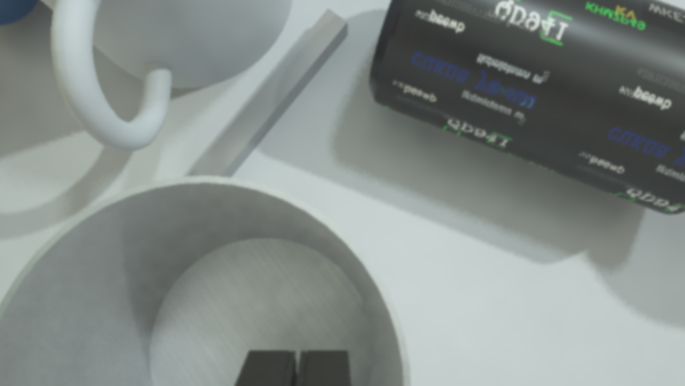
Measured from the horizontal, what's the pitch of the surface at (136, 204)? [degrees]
89 degrees.
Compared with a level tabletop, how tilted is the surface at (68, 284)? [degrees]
89 degrees.
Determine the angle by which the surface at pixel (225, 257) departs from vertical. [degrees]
90 degrees.
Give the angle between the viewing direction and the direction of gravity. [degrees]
11 degrees.
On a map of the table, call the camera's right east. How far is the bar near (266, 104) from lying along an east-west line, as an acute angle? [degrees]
52 degrees.
